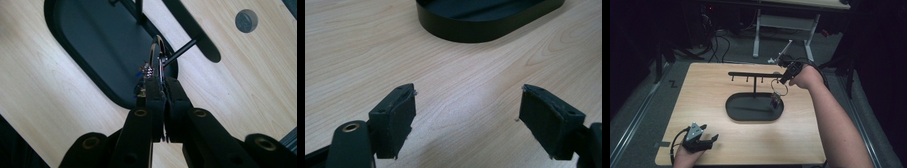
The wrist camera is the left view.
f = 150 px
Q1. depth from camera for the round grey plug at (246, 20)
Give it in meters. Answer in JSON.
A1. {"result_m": 0.325}

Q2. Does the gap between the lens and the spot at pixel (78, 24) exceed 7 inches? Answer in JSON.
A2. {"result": true}

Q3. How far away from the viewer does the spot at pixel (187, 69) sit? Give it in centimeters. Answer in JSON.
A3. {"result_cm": 32.4}

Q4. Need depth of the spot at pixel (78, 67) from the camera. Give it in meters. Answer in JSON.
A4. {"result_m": 0.314}

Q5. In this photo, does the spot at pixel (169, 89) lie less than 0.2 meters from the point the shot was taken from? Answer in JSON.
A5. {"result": true}

